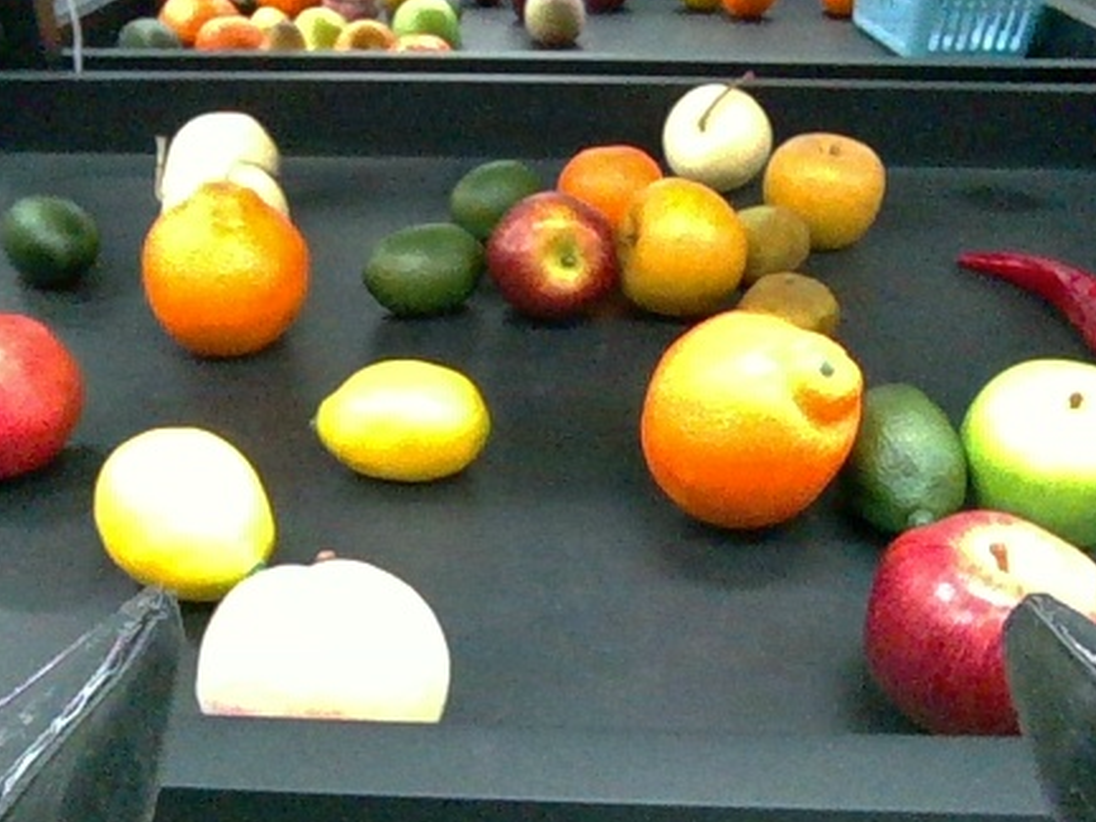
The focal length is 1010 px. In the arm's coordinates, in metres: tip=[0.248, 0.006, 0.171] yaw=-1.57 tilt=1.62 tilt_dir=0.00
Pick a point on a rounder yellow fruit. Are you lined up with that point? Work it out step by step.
Rounder yellow fruit: pixel (181, 513)
Going straight down, the gripper lands: below the picture
Error right in the picture ≈ -0.145 m
Error up in the picture ≈ 0.270 m
Picture right, in the arm's axes = (cos(yaw), sin(yaw)) = (cos(-1.57), sin(-1.57)) = (0.001, -1.000)
Picture up, in the arm's axes = (-sin(yaw), cos(yaw)) = (1.000, 0.001)
Move = error right × picture right + error up × picture up = -0.145 × (0.001, -1.000) + 0.270 × (1.000, 0.001) = (0.270, 0.145) m
New position = tip + move = (0.248, 0.006) + (0.270, 0.145) = (0.518, 0.151) m
Distance to move = √(0.270² + 0.145²) = 0.306 m
Lined up (within 0.02 m)? 0.306 ≥ 0.02, so no
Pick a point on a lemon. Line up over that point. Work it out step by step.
Lemon: pixel (402, 422)
Going straight down, the gripper lands: below the picture
Error right in the picture ≈ -0.061 m
Error up in the picture ≈ 0.348 m
Picture right, in the arm's axes = (cos(yaw), sin(yaw)) = (cos(-1.57), sin(-1.57)) = (0.001, -1.000)
Picture up, in the arm's axes = (-sin(yaw), cos(yaw)) = (1.000, 0.001)
Move = error right × picture right + error up × picture up = -0.061 × (0.001, -1.000) + 0.348 × (1.000, 0.001) = (0.348, 0.061) m
New position = tip + move = (0.248, 0.006) + (0.348, 0.061) = (0.596, 0.067) m
Distance to move = √(0.348² + 0.061²) = 0.353 m
Already lined up (within 0.02 m)? 0.353 ≥ 0.02, so no
